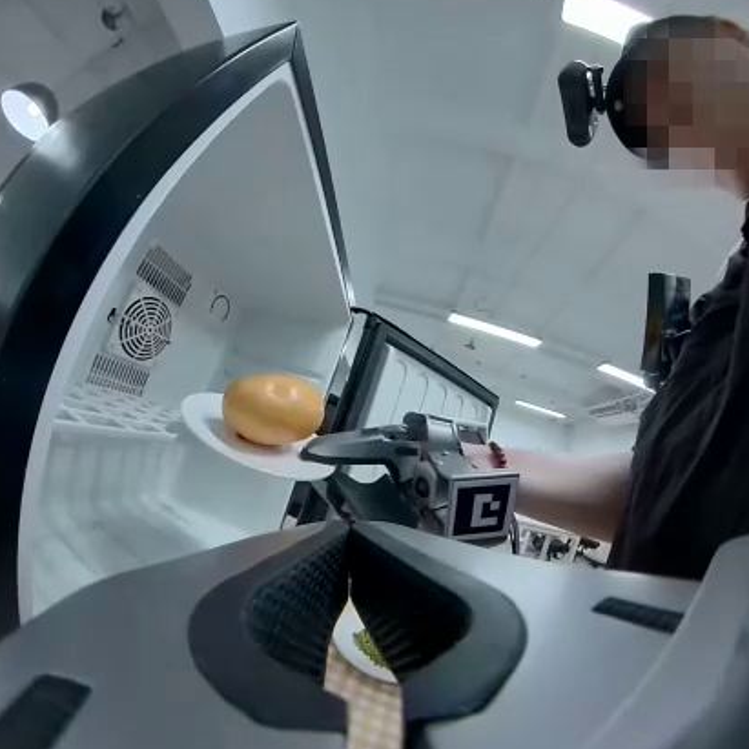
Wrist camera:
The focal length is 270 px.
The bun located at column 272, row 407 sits 22.6 cm from the camera.
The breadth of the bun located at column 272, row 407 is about 8.8 cm.
